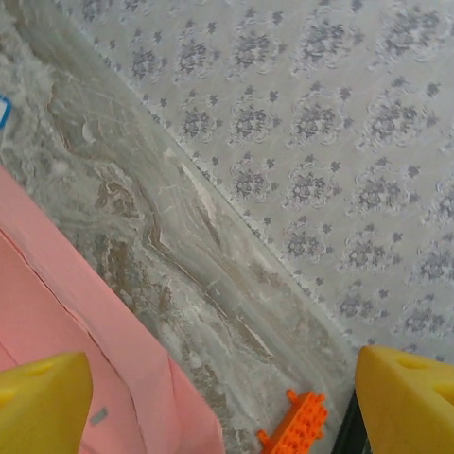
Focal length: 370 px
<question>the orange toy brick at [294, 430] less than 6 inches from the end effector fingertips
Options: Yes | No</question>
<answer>No</answer>
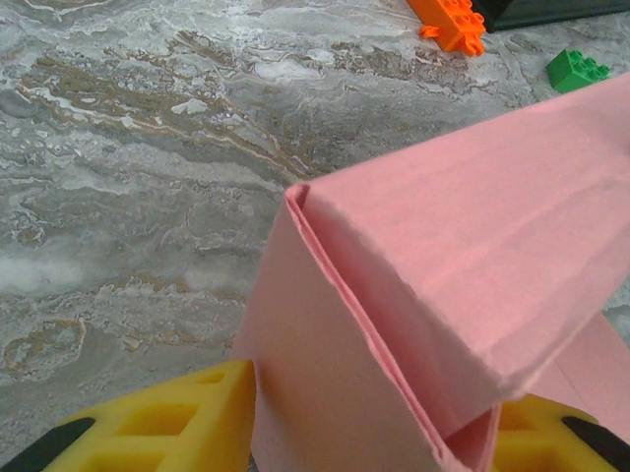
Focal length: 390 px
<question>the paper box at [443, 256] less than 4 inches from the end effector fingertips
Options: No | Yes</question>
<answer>Yes</answer>
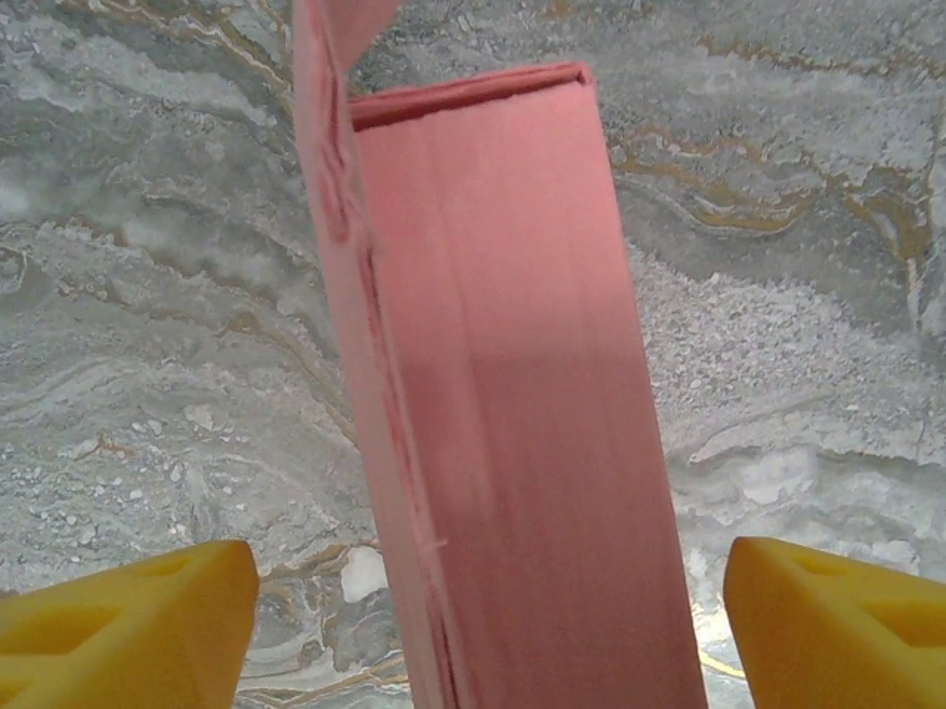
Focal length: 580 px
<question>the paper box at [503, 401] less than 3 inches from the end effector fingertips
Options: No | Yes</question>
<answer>Yes</answer>
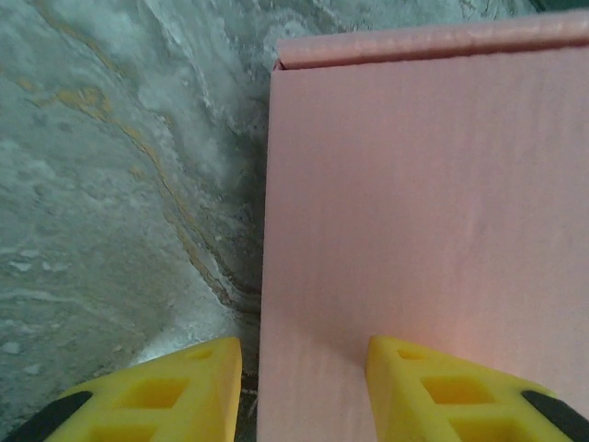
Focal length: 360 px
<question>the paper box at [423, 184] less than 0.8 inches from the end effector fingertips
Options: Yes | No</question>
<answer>No</answer>
